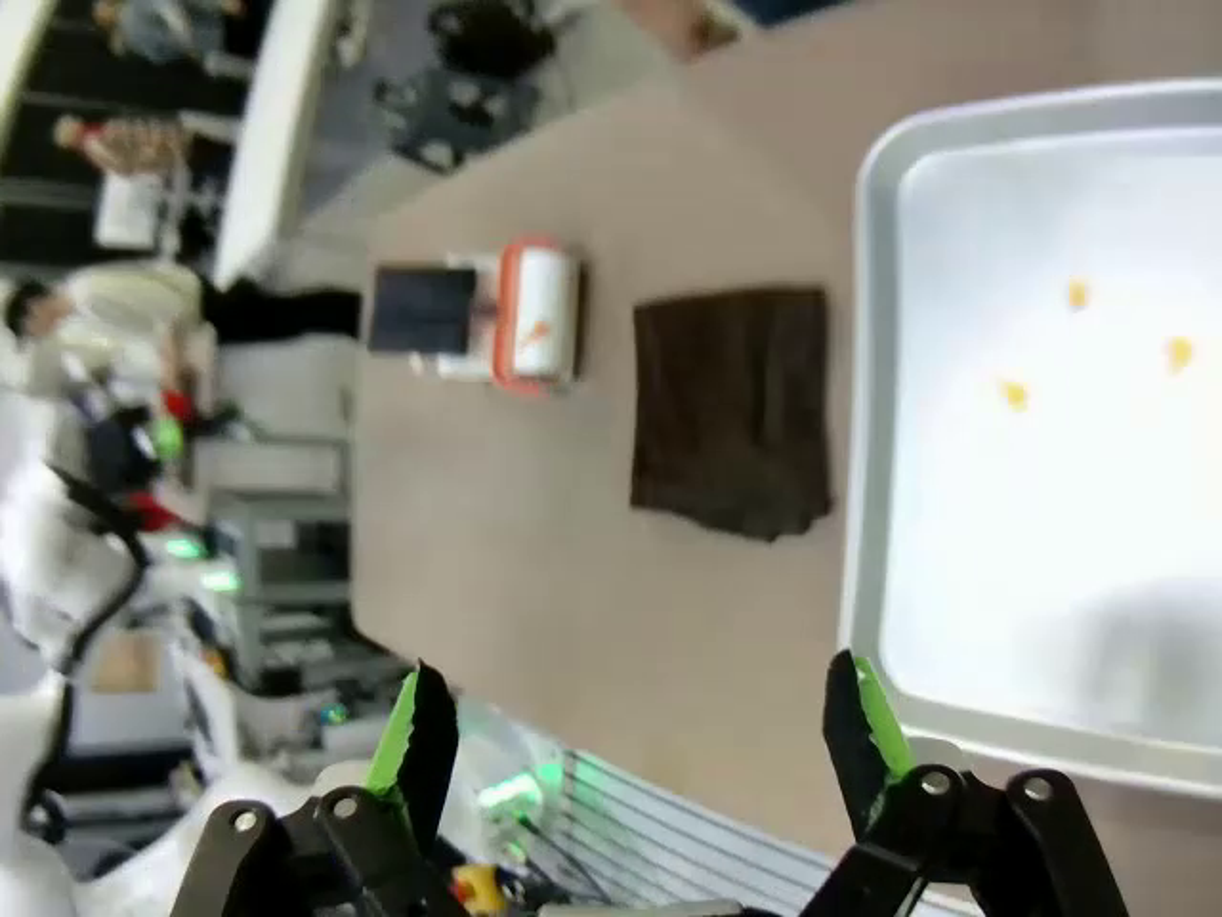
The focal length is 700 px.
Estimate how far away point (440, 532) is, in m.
0.755
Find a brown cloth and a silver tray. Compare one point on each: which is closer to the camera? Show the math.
Brown cloth: at (732, 363), depth ≈ 46.1 cm
Silver tray: at (1033, 577), depth ≈ 32.2 cm
Compare the depths: 32.2 < 46.1
Closer: silver tray
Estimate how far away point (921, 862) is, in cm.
7.1
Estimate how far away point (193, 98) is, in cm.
419.9
